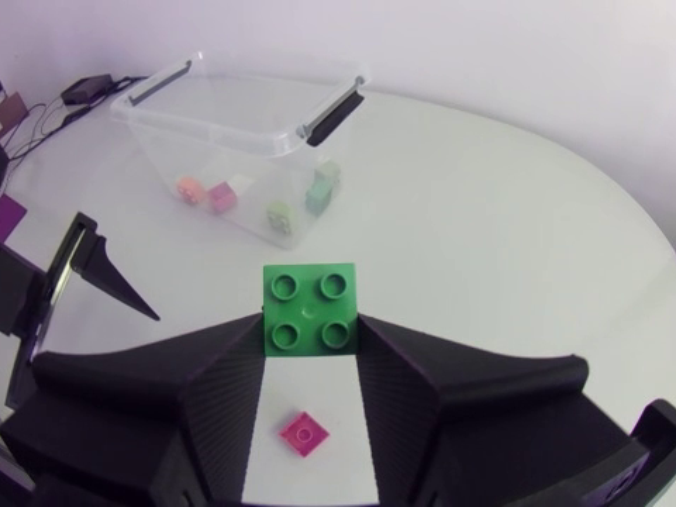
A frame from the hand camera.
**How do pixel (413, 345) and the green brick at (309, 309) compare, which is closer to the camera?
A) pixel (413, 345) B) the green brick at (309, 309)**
A

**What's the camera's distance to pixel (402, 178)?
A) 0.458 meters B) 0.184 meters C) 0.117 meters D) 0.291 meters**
A

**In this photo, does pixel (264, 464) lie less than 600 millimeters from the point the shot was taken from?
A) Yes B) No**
A

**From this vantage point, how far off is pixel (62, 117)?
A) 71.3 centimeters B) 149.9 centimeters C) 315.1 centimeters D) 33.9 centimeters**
A

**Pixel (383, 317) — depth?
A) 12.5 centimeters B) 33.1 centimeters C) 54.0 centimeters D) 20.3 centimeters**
B

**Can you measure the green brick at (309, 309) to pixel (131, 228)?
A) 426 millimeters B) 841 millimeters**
A

